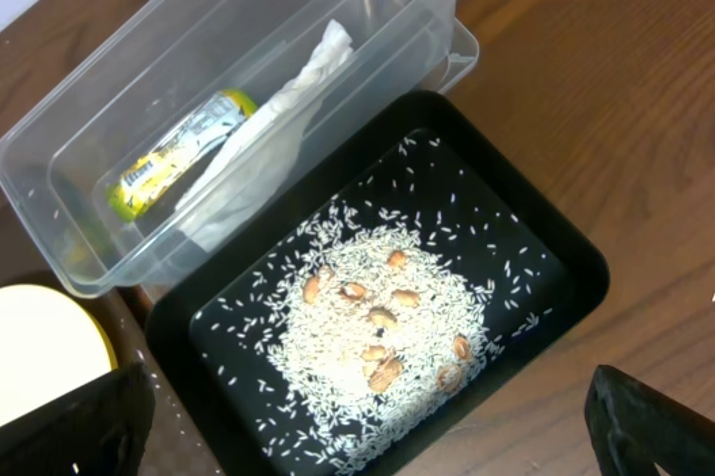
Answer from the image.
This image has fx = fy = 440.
Question: Relative to the TCP, is the black tray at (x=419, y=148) off to the right?
Answer: Yes.

Question: How far apart are the fingertips and the white napkin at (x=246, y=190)?
Answer: 0.236 m.

Question: The black tray: how far in front of the fingers, along the direction the hand points?
Answer: 0.264 m.

